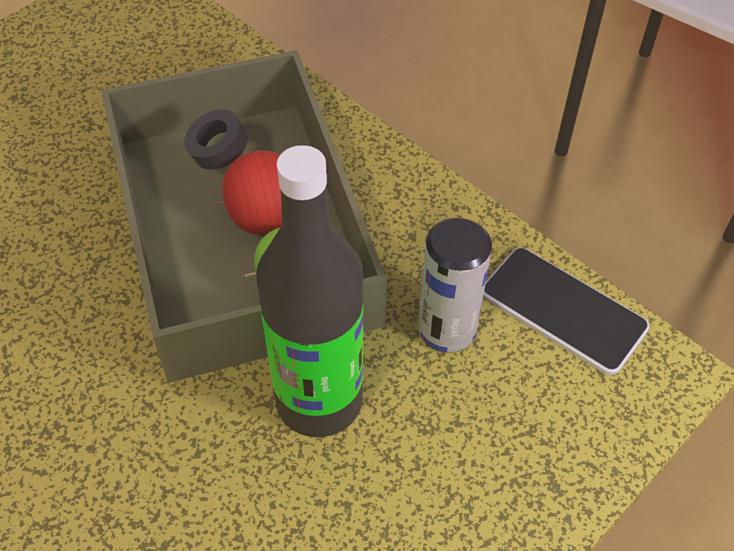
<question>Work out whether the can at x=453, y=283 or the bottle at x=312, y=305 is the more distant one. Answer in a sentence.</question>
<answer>My answer is the can.</answer>
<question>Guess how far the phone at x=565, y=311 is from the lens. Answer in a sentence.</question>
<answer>That's 34.6 in.</answer>
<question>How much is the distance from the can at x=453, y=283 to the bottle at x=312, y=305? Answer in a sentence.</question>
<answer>They're about 6.2 in apart.</answer>
